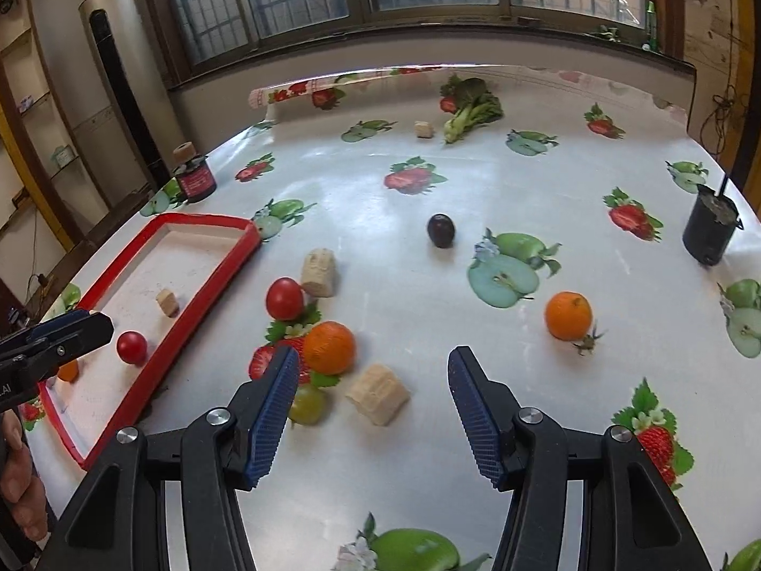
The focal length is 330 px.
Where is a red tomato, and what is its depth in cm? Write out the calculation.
Position in the image: (284, 301)
Edge pixels: (285, 277), (285, 320)
Size in the image = 320 - 277 = 43 px
Physical size: about 3.4 cm
Depth = focal length * physical size / size in the image = 330 * 3.4 / 43 = 26.1 cm
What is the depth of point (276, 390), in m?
0.092
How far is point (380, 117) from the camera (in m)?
0.553
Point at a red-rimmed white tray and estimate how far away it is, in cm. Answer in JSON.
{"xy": [192, 254], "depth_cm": 35.5}
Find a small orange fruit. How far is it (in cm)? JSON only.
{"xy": [569, 310], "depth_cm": 19.0}
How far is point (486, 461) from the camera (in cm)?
7.3
